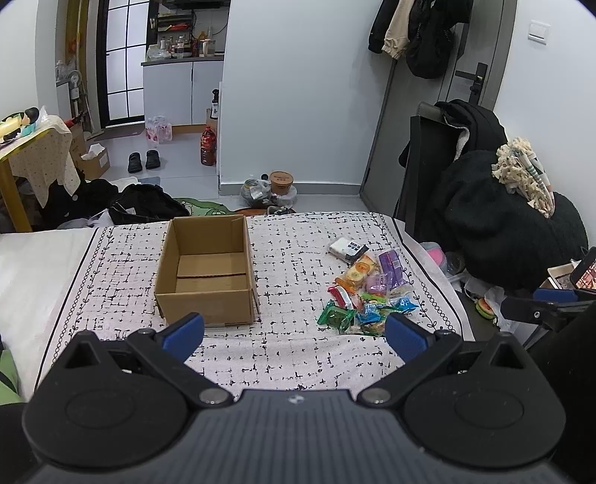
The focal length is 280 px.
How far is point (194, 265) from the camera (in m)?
0.554
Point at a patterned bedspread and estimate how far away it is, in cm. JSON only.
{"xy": [284, 352], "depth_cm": 42.2}
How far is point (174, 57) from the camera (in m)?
1.895
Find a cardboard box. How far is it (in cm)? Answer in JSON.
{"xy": [205, 276], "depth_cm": 53.6}
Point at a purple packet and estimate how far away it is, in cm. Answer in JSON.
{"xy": [390, 263], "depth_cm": 58.1}
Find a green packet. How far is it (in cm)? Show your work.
Pixel: (334, 316)
Edge pixels: (322, 311), (351, 323)
Apparent size = √((351 - 322)² + (323 - 311)²) = 31 px
Physical size ≈ 5.8 cm
Depth = focal length · physical size / apparent size = 280 · 5.8 / 31 = 52.4 cm
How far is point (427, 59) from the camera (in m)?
0.891
